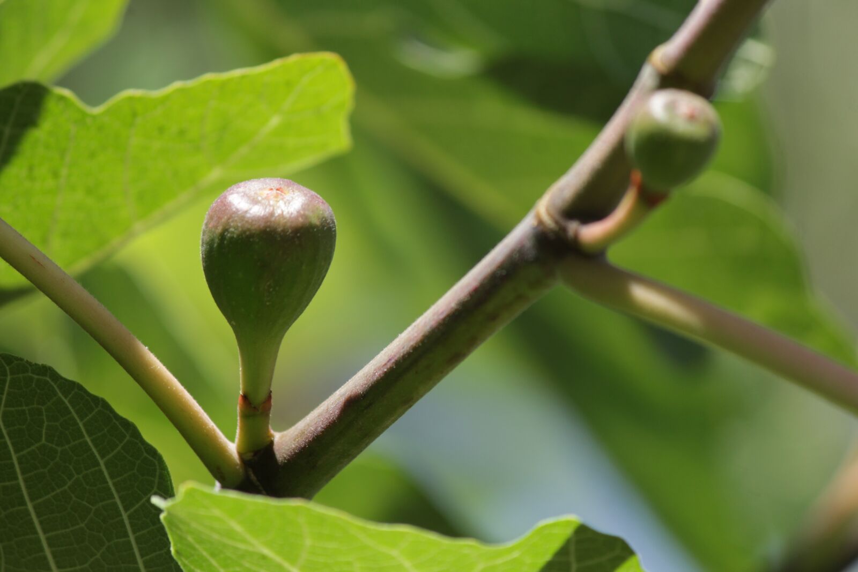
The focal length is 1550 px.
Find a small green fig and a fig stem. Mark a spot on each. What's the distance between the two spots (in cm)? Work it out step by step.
Small green fig: pixel (264, 266), depth ≈ 24.7 cm
Fig stem: pixel (255, 398), depth ≈ 26.0 cm
Gap in the image plane ≈ 2.2 cm
Depth gap = 26.0 − 24.7 = 1.3 cm
Total distance = √(gap in the image plane² + depth gap²) = √(2.2² + 1.3²) = 2.6 cm
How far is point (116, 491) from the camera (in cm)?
25.8
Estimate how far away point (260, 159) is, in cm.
32.3
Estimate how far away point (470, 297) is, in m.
0.268
